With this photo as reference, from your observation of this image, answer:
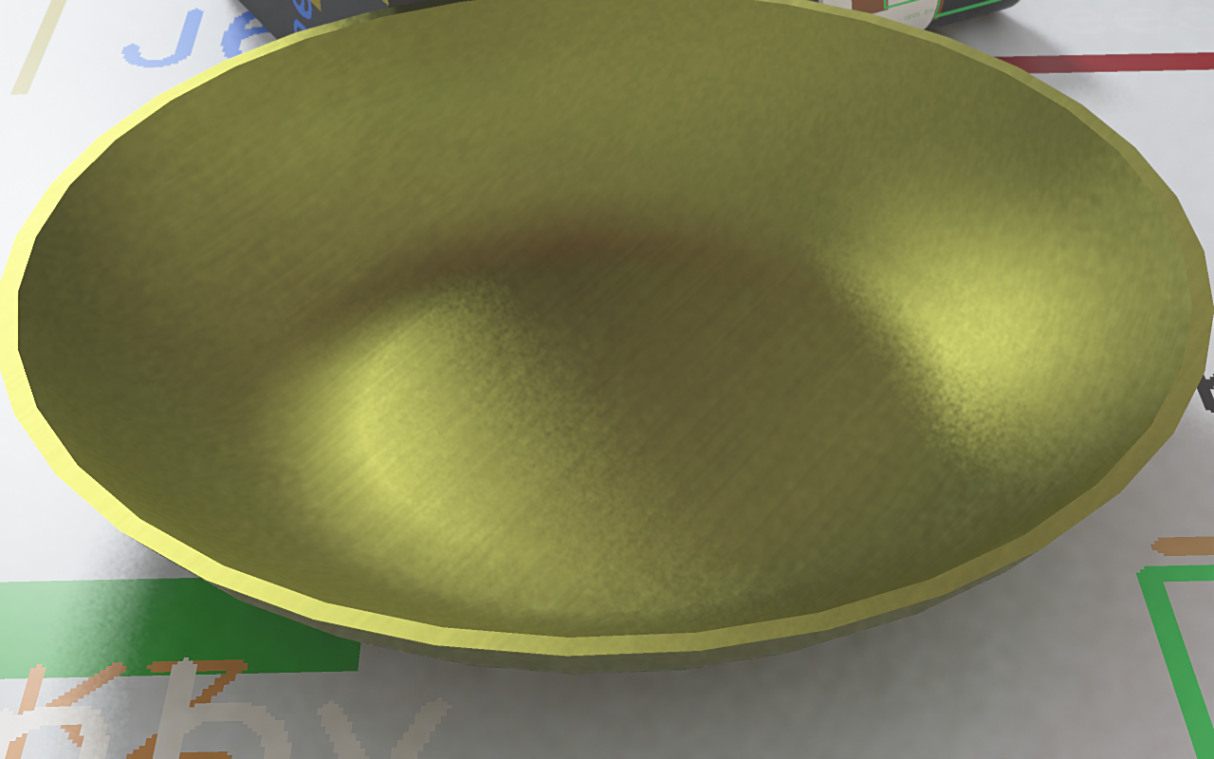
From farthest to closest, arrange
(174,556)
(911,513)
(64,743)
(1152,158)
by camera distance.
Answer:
1. (1152,158)
2. (911,513)
3. (64,743)
4. (174,556)

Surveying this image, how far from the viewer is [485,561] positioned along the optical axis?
29.6cm

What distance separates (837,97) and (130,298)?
4.92 inches

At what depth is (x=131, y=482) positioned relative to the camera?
28.2 centimetres

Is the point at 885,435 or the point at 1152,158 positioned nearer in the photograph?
the point at 885,435

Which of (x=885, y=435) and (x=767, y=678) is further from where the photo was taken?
(x=885, y=435)

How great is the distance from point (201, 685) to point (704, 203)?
130mm

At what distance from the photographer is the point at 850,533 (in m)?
0.299

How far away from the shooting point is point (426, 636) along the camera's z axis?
0.242 meters

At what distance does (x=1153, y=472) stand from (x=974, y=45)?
0.138 meters

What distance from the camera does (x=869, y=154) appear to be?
0.360 metres

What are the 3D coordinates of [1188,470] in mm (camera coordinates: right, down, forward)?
(86, 13, 316)

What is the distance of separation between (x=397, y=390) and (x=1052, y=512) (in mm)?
107

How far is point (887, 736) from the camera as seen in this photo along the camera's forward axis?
273 millimetres

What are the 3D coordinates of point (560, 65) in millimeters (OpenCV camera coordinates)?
(-8, -55, 375)

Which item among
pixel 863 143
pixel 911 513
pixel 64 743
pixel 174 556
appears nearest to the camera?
pixel 174 556

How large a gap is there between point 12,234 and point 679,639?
7.21 inches

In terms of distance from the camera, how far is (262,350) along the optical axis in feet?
1.089

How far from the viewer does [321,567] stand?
0.942ft

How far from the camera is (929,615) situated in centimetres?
29.1

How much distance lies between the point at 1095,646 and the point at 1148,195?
0.239 feet

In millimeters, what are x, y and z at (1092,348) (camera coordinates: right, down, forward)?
(70, -4, 309)

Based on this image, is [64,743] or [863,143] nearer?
[64,743]
